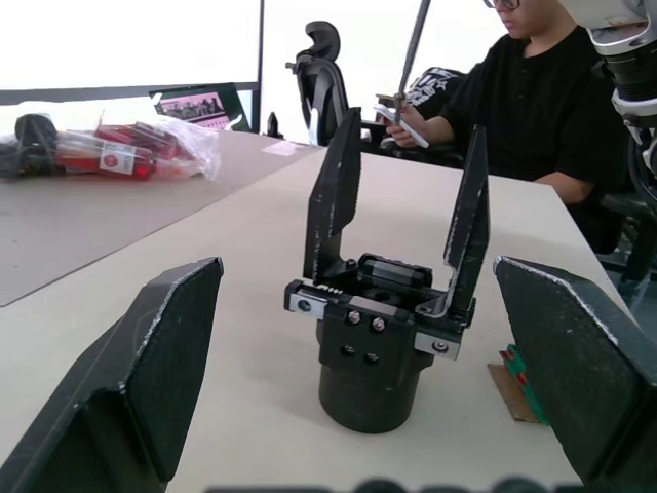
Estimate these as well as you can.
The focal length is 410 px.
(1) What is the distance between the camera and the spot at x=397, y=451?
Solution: 0.182 meters
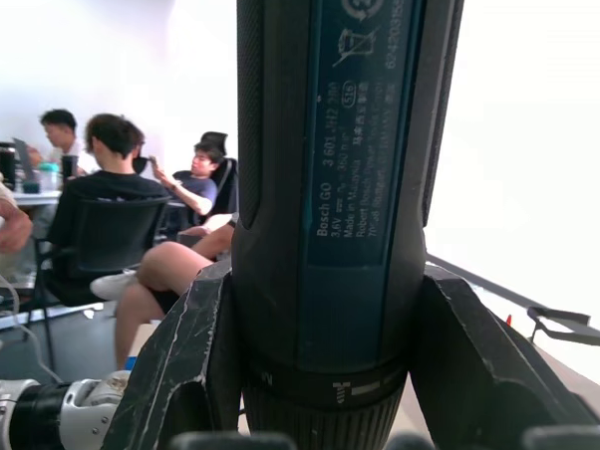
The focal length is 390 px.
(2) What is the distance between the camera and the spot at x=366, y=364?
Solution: 0.072 meters
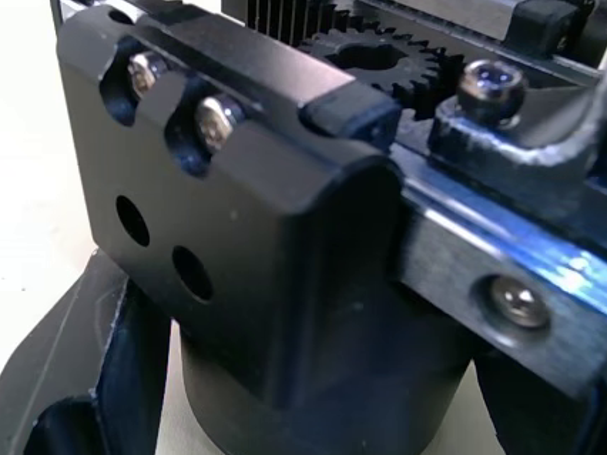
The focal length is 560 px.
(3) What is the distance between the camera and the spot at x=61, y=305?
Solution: 0.067 meters
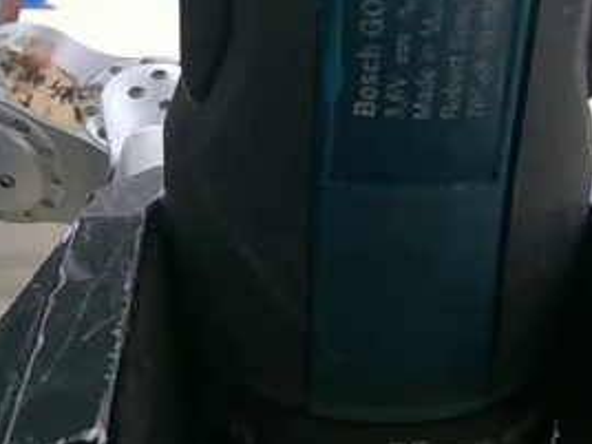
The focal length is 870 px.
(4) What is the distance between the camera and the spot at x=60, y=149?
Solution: 0.275 meters
